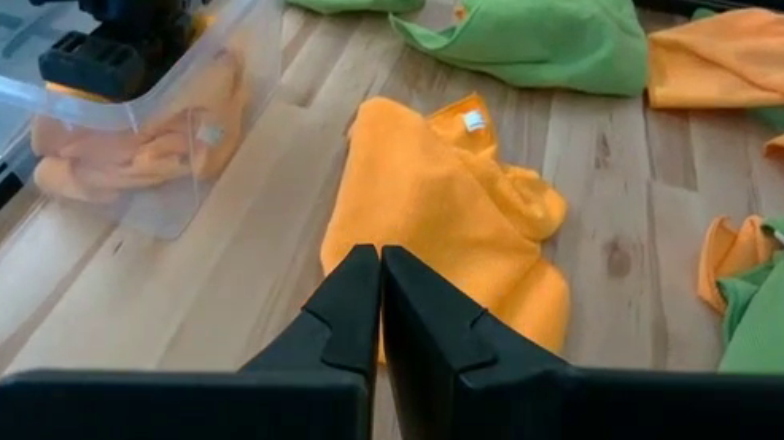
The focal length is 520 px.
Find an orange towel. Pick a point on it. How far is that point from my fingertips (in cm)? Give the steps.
Where the fingertips would meet: pixel (383, 272), depth: about 11.0 cm
Orange towel: pixel (430, 199), depth: about 38.5 cm
Ahead = object depth - fingertip depth = 38.5 - 11.0 = 27.5 cm
Right of the fingertips: about 6.0 cm
Down from the fingertips: about -0.7 cm
Distance = sqrt(ahead^2 + right^2 + down^2) = sqrt(27.5^2 + 6.0^2 + (-0.7)^2) = 28.2 cm
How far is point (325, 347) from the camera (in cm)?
6.3
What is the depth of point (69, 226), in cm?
40.1
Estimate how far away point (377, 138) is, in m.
0.428
